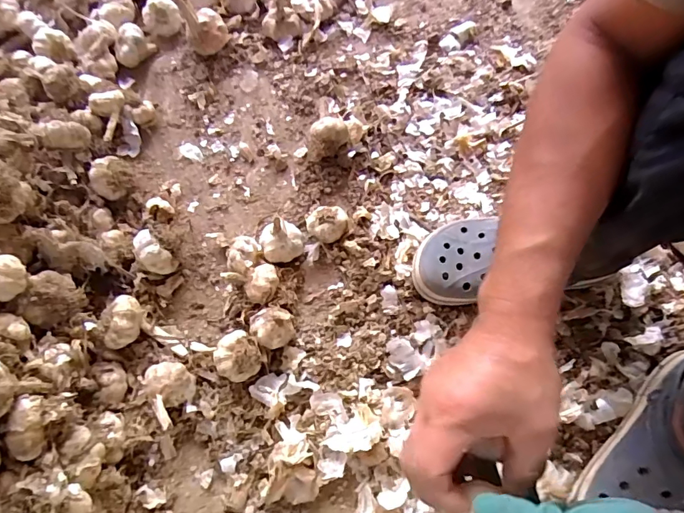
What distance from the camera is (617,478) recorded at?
46.3 cm

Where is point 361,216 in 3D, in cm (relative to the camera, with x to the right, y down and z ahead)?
(2.6, -5.5, 62.2)

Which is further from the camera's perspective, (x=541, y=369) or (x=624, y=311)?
(x=624, y=311)

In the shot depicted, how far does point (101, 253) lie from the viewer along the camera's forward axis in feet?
1.866

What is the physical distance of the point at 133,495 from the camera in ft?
1.660

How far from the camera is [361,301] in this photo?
0.581m

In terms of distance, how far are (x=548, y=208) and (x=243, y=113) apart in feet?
1.782

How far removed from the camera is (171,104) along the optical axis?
2.375 feet

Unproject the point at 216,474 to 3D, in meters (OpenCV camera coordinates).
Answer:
(-0.145, 0.252, 0.521)

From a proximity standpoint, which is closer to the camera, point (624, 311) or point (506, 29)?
point (624, 311)

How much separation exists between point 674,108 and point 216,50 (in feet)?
2.237

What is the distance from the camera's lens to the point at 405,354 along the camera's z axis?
551 mm

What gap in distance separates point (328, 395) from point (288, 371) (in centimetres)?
5.8

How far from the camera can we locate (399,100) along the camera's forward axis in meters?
0.700

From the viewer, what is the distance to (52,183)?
23.08 inches

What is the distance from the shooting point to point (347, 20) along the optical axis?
2.551 ft

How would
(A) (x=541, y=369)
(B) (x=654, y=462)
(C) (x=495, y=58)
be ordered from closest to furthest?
1. (A) (x=541, y=369)
2. (B) (x=654, y=462)
3. (C) (x=495, y=58)

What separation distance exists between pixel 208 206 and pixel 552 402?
52.6 cm

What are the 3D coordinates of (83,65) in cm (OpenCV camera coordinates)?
(-40.9, -30.3, 71.5)

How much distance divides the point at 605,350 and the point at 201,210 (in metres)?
0.569

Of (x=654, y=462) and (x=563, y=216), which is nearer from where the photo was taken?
(x=563, y=216)

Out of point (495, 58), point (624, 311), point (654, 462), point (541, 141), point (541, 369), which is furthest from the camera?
point (495, 58)

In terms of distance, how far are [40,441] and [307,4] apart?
0.726 metres
